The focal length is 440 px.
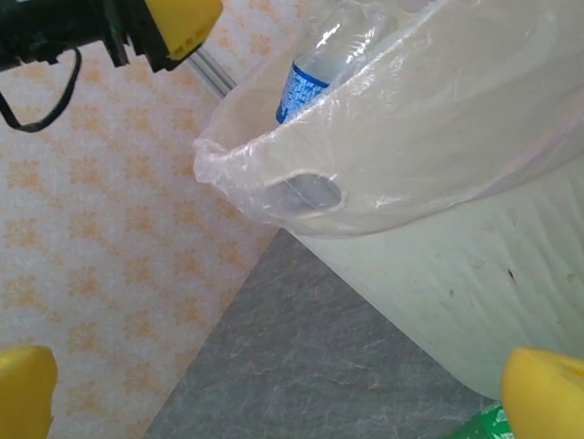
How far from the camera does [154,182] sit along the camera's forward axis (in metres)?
0.830

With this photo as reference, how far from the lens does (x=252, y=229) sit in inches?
37.24

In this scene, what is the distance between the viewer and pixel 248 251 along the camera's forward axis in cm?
93.6

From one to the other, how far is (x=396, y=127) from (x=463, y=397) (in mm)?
295

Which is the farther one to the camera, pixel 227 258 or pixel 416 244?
pixel 227 258

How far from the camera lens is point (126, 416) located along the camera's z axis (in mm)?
758

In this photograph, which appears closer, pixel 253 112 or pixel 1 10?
pixel 1 10

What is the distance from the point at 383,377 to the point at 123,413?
510mm

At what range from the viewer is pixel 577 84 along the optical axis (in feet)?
0.665

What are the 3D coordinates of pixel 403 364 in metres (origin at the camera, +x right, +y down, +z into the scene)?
(0.112, 0.146, 0.456)

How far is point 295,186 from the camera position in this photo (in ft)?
0.747

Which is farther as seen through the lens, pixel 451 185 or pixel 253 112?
pixel 253 112

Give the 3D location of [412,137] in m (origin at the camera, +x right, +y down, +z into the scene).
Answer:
(0.052, -0.035, 0.192)

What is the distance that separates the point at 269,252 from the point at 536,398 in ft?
2.542

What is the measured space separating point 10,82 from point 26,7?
551 millimetres

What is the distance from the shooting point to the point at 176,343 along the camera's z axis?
0.823 m

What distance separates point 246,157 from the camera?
0.226 metres

